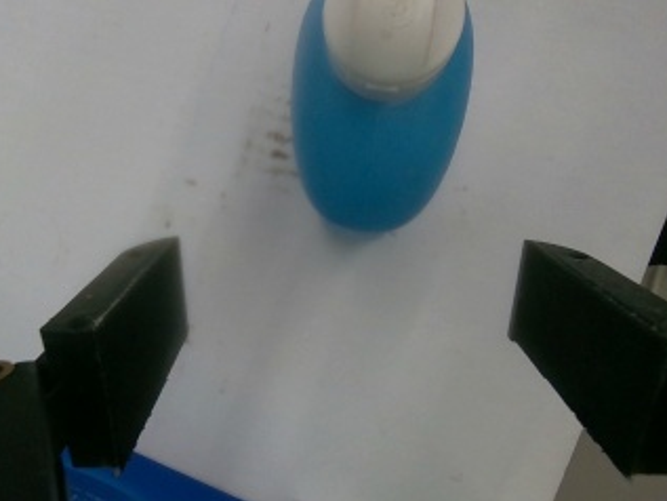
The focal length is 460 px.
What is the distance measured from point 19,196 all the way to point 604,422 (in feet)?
1.13

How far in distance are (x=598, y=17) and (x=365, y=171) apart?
0.25m

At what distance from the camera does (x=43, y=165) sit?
0.30 m

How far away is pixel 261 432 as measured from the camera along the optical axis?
295 millimetres

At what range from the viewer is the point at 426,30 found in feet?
0.34

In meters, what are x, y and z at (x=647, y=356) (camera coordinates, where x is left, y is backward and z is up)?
(-0.047, -0.071, -0.016)

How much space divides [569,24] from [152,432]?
14.69 inches

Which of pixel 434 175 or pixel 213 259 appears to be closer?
pixel 434 175

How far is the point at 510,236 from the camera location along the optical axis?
293 mm

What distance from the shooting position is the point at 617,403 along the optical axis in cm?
7.7

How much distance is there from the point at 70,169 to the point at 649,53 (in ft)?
1.23

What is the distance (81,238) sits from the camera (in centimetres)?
29.6

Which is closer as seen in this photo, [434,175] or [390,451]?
[434,175]

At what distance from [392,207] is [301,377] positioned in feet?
0.60

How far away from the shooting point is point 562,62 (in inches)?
11.49

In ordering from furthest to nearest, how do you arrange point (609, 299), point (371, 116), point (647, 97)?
point (647, 97), point (371, 116), point (609, 299)

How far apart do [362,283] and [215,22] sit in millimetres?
196

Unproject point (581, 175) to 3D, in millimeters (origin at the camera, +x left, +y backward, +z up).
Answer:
(-153, -293, 46)

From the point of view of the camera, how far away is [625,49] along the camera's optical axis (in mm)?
291

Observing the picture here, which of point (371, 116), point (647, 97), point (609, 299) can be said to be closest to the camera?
point (609, 299)

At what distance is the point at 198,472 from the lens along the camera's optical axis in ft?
0.97

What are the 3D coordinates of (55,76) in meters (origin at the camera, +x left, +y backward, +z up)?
(0.188, -0.296, 0.118)

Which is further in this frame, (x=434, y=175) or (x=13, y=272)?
(x=13, y=272)
